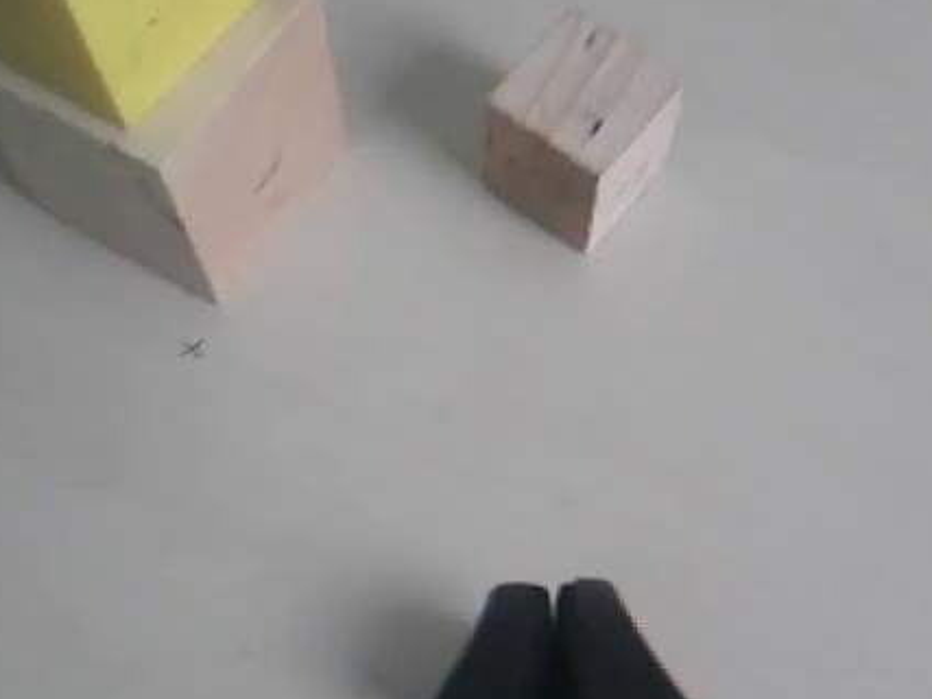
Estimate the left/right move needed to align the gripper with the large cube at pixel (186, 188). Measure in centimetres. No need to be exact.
left 10

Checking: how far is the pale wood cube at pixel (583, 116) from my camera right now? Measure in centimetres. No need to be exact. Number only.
35

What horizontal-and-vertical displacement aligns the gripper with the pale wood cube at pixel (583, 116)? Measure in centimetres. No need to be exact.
right 2; up 3

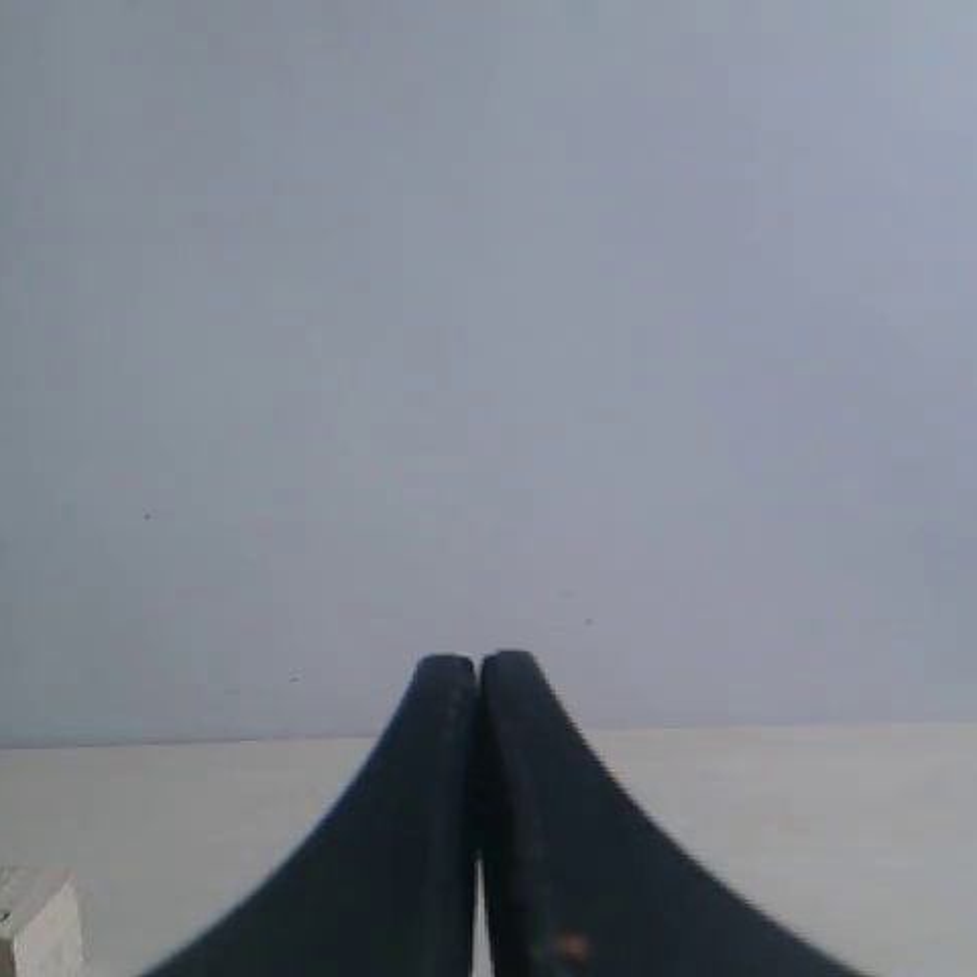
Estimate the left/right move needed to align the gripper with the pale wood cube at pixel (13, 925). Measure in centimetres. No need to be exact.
left 19

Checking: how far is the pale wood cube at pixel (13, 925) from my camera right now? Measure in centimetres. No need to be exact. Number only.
44

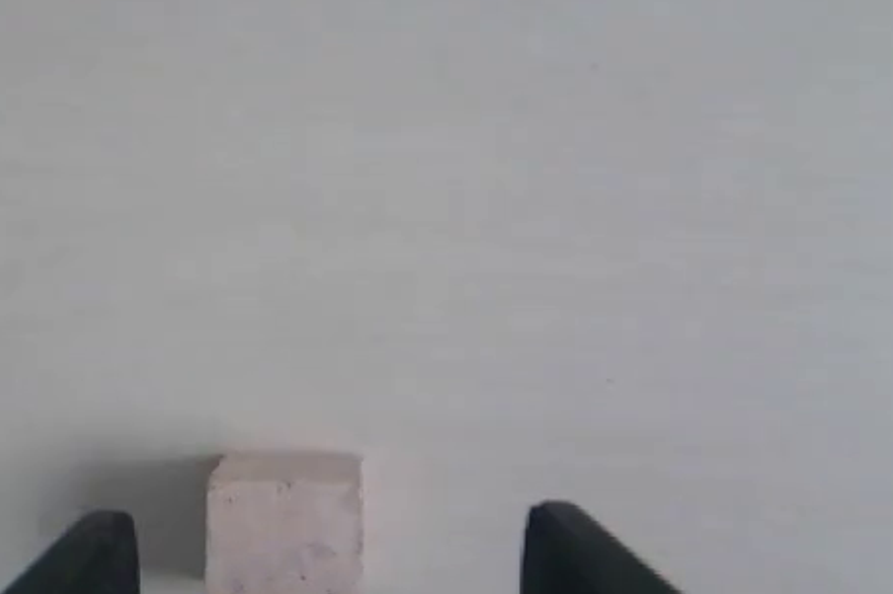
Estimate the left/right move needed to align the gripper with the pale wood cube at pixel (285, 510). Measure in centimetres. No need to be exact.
left 1

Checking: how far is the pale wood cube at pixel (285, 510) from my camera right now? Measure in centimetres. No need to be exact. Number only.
24

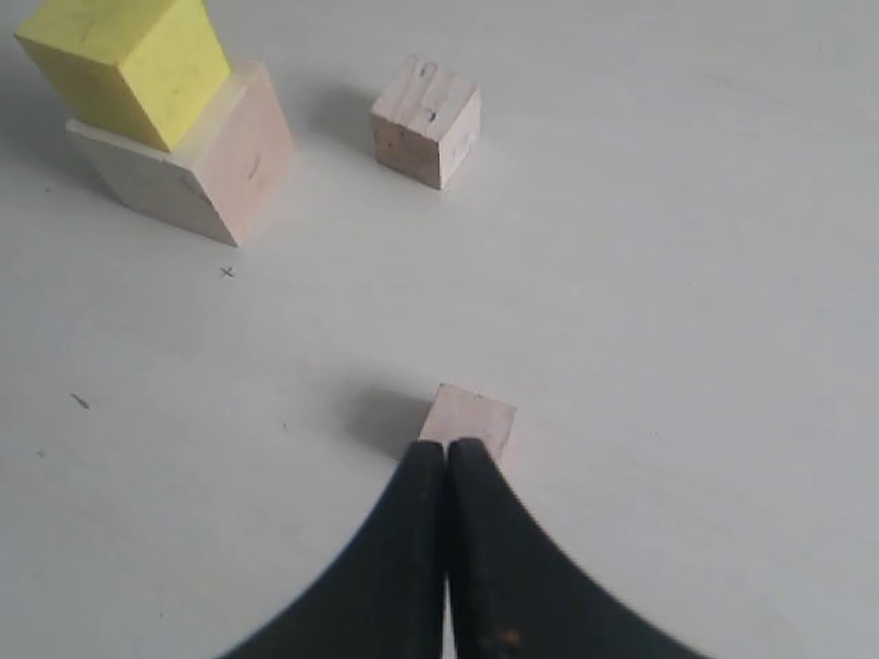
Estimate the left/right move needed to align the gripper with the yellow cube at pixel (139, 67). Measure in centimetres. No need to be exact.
left 13

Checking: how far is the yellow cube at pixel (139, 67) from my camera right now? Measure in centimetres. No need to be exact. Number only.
31

